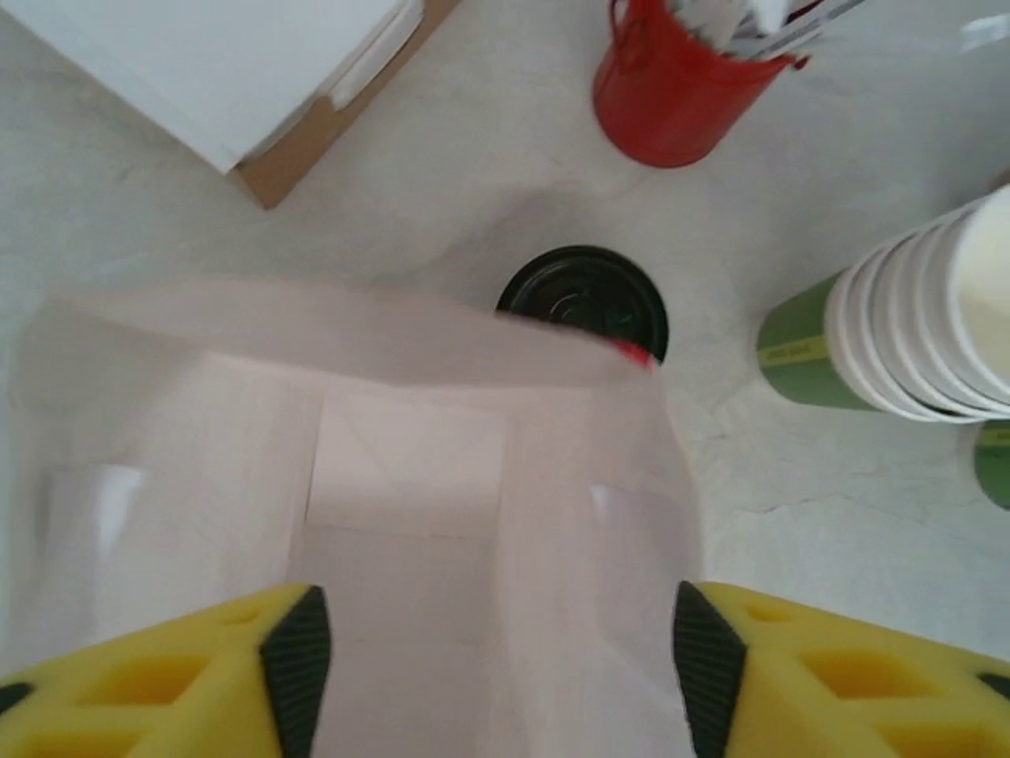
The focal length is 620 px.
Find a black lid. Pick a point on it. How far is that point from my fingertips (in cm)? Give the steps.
Where the fingertips would meet: pixel (501, 615), depth ≈ 9.3 cm
Black lid: pixel (586, 302), depth ≈ 33.3 cm
Forward = object depth − fingertip depth = 33.3 − 9.3 = 24.0 cm
Right of the fingertips ≈ 4.8 cm
Down from the fingertips ≈ -7.7 cm
Total distance = √(forward² + right² + down²) = √(24.0² + 4.8² + (-7.7)²) = 25.7 cm
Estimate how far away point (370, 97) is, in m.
0.374
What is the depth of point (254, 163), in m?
0.317
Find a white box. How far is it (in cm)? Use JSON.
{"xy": [237, 65], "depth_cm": 31.1}
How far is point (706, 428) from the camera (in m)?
0.384
